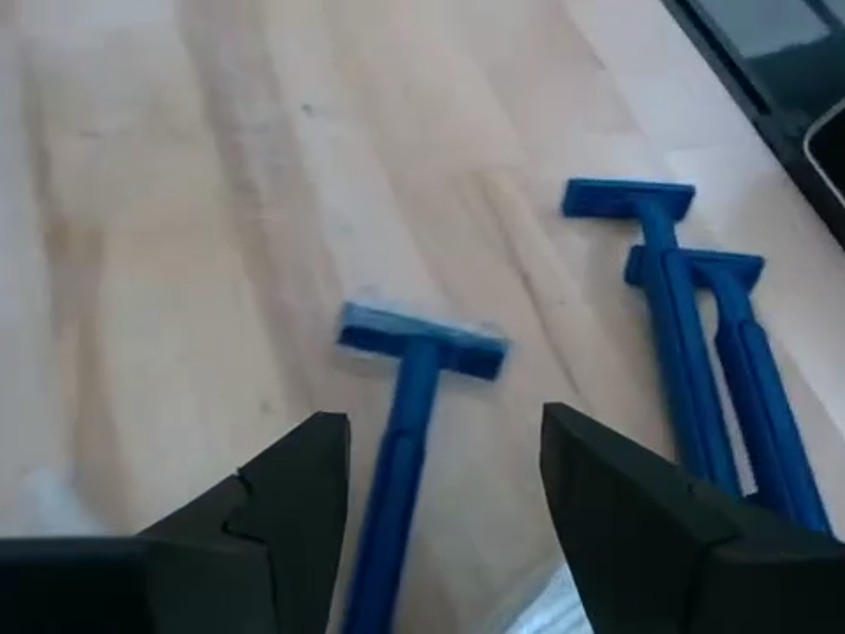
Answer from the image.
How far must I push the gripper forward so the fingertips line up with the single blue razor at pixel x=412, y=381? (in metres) 0.024
